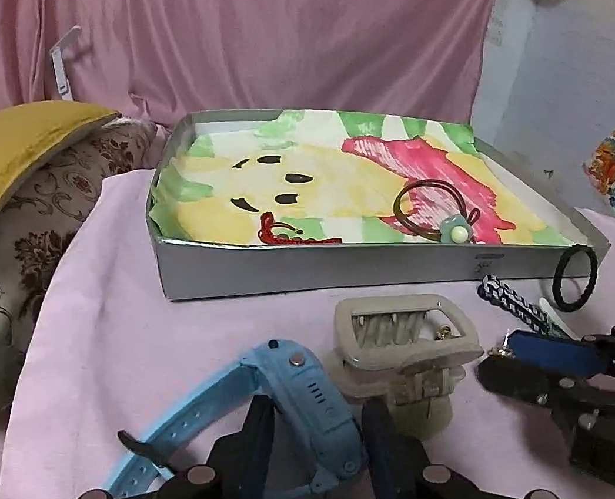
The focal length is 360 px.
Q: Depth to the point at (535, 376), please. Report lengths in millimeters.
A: 125 mm
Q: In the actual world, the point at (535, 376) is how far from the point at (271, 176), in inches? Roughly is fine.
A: 9 in
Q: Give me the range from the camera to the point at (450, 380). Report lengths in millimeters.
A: 127 mm
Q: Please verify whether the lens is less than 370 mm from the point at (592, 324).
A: Yep
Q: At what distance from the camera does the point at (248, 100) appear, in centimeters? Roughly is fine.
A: 123 cm
